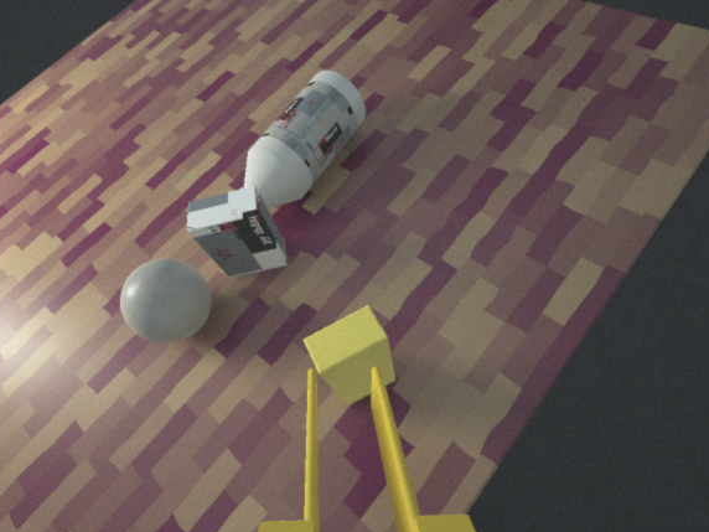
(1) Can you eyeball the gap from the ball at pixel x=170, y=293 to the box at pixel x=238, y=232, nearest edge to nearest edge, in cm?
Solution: 1.5 cm
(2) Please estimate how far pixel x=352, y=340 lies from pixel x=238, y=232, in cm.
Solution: 13.9 cm
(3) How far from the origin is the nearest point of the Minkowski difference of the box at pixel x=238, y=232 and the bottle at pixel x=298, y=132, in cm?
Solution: 0.6 cm
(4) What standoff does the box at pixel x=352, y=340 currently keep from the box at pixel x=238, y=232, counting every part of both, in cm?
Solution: 11.0 cm
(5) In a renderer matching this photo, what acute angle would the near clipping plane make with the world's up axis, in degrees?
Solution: 61°
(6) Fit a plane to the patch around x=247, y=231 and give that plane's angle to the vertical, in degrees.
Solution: 0°
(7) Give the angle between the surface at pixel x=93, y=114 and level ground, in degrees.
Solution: 0°
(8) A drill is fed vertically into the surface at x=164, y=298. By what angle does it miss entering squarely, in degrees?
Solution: 36°
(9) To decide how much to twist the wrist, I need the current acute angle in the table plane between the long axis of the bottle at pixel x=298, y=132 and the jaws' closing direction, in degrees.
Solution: 53°
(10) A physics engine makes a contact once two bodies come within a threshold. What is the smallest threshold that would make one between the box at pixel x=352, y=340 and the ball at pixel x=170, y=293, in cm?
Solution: 10.9 cm
